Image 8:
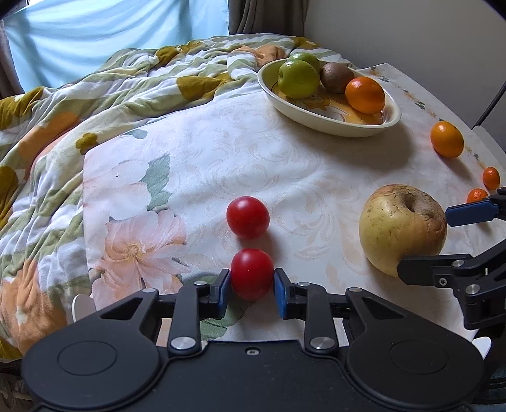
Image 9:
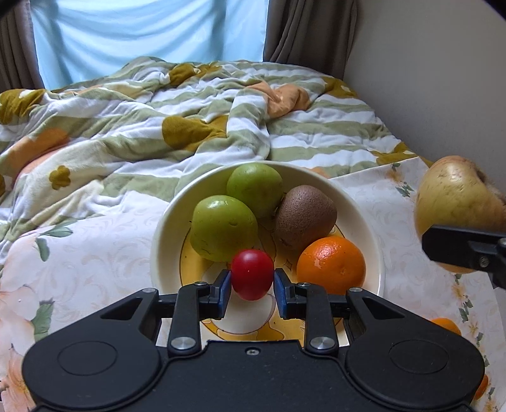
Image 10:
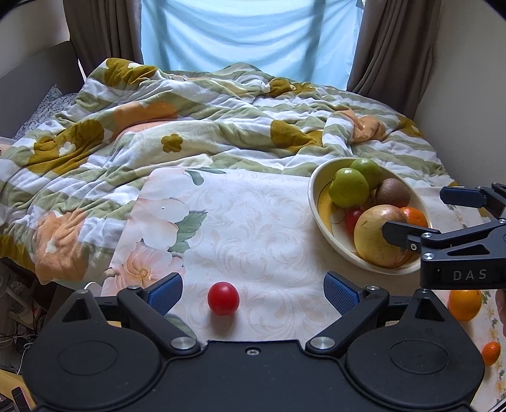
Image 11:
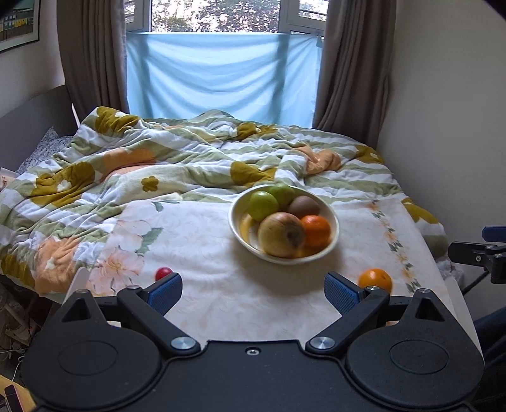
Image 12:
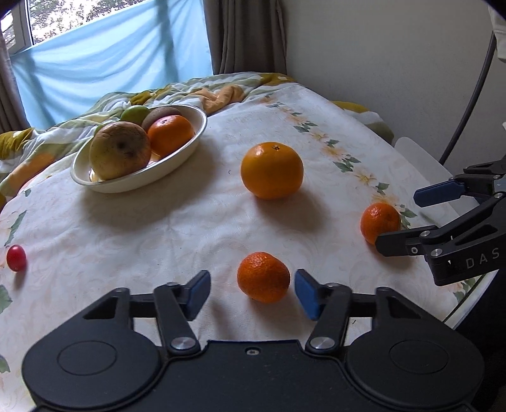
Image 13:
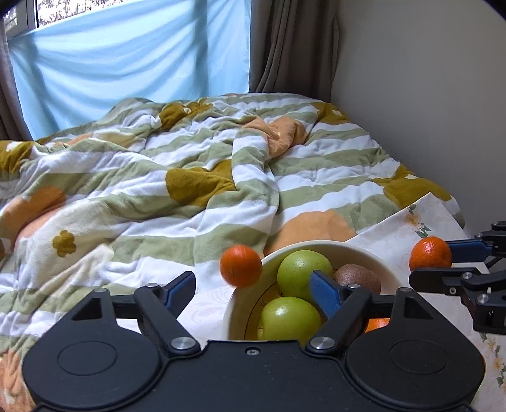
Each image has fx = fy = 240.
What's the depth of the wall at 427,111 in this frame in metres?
0.624

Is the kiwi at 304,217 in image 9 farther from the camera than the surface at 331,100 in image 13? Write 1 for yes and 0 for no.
0

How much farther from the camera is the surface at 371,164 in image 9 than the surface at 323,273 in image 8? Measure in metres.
0.326

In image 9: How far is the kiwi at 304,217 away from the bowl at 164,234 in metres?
0.114

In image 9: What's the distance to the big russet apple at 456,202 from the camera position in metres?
0.079

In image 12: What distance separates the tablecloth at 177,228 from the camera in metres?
0.202

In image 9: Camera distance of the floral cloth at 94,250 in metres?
0.195

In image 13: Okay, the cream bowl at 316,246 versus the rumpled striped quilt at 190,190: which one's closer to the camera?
cream bowl

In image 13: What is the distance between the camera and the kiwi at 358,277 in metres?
0.196

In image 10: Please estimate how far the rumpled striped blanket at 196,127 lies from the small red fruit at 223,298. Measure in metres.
0.575

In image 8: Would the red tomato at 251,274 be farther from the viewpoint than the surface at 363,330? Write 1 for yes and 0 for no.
1

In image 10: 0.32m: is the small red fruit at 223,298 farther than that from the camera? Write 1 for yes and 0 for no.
0

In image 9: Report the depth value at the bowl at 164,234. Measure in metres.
0.180

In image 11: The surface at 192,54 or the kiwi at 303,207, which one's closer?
kiwi at 303,207

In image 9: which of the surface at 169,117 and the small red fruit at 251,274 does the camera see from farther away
surface at 169,117

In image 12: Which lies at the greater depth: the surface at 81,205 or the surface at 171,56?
surface at 171,56

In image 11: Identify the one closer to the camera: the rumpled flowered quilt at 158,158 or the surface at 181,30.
rumpled flowered quilt at 158,158

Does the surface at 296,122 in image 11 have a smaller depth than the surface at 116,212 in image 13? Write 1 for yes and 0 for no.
0

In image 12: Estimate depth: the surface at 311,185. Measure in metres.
0.232

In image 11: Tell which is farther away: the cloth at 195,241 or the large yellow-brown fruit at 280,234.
cloth

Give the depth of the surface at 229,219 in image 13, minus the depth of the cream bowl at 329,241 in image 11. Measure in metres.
0.064

